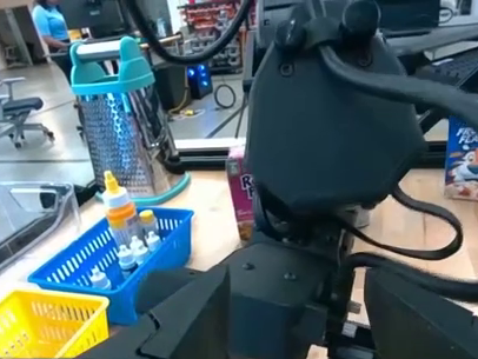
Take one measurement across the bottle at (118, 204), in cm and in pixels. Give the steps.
Actual span ≈ 8.0 cm
Edges: (112, 173), (127, 243)
Apparent span = √((127 - 112)² + (243 - 173)²) = 72 px
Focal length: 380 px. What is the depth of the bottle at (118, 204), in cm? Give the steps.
Depth = focal length × actual span / apparent span = 380 × 8.0 / 72 = 42.2 cm
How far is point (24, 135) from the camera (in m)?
4.216
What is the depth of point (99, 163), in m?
0.621
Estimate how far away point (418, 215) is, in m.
0.488
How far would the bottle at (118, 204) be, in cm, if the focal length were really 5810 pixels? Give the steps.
Depth = focal length × actual span / apparent span = 5810 × 8.0 / 72 = 645.6 cm
